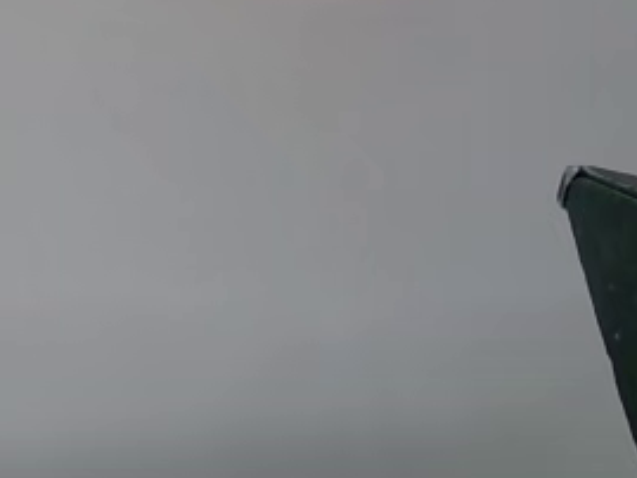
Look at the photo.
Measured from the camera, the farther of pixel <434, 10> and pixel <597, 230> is pixel <434, 10>.
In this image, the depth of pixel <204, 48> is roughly 168 millimetres.
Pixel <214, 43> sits 169 millimetres from the camera.
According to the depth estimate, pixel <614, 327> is 100 millimetres from the camera.
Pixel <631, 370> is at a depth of 97 millimetres.
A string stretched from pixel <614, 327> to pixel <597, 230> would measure 10 millimetres.
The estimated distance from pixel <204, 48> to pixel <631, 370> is 99 millimetres.
